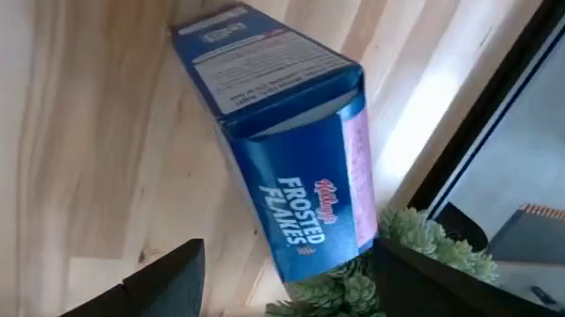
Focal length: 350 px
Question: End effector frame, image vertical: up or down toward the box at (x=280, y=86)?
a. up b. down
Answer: a.

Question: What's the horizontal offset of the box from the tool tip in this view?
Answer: Left: 0.2 in.

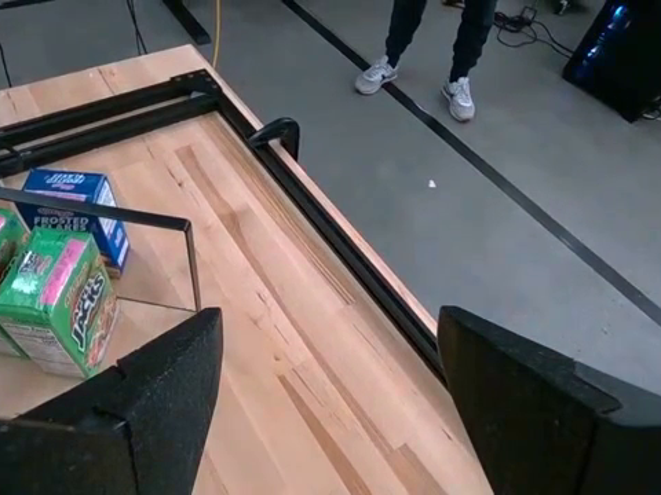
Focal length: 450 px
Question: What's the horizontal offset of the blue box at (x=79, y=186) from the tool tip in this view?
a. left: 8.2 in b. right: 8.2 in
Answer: a.

